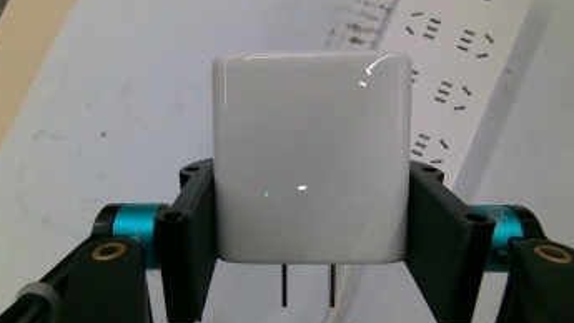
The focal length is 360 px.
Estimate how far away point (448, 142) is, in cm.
25.3
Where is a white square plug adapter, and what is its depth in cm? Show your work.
Pixel: (311, 107)
Opposite edges: (311, 52), (311, 262)
Size in the image = 262 - 52 = 210 px
Physical size ≈ 5.4 cm
Depth = focal length × physical size / size in the image = 360 × 5.4 / 210 = 9.3 cm
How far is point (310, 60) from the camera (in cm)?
8.9
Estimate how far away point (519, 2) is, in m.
0.26
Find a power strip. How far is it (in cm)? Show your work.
Pixel: (456, 20)
Opposite edges: (383, 39), (495, 86)
Size in the image = √((495 - 383)² + (86 - 39)²) = 121 px
Physical size ≈ 8.6 cm
Depth = focal length × physical size / size in the image = 360 × 8.6 / 121 = 25.6 cm
